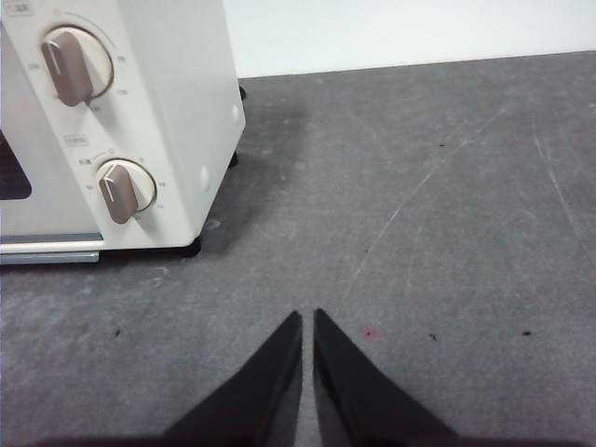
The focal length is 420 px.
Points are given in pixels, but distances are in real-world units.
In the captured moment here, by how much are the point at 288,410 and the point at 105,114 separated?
0.206 metres

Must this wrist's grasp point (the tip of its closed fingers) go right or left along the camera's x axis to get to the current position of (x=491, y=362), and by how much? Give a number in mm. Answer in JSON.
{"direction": "right", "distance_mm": 100}

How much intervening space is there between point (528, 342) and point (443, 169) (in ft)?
0.655

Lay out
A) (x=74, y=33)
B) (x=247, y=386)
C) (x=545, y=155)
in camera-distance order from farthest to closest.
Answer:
(x=545, y=155) → (x=74, y=33) → (x=247, y=386)

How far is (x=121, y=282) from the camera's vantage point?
0.308 meters

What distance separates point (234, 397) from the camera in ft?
0.249

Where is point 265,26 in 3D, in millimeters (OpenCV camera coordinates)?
(-60, -297, 640)

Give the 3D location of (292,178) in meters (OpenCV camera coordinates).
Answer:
(-0.012, -0.043, 0.411)

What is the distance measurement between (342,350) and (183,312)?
8.18 inches

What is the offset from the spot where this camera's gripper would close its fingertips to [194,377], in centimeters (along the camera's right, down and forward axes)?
(-6.4, 5.8, 11.4)

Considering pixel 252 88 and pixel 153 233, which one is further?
pixel 252 88

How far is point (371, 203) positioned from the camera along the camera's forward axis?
36.4 centimetres

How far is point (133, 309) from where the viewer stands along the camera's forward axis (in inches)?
11.20

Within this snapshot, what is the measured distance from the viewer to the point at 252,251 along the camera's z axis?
0.324 meters

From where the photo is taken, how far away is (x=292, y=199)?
1.244ft

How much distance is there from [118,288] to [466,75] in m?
0.537

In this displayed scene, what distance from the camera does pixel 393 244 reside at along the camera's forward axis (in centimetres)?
31.6

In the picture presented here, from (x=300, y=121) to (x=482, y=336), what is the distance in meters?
0.356

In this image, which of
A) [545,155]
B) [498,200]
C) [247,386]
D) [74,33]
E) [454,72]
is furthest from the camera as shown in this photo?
[454,72]

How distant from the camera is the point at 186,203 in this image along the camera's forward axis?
10.83 inches

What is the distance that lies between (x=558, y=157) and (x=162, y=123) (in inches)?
14.02

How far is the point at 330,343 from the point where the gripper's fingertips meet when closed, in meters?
0.027

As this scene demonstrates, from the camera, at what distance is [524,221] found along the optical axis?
324 mm

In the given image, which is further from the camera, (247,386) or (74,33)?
(74,33)

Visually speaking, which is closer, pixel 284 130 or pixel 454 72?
pixel 284 130

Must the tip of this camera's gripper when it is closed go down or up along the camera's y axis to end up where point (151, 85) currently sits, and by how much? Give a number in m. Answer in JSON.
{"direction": "up", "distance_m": 0.105}

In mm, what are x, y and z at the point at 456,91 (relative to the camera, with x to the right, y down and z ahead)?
(200, -172, 556)
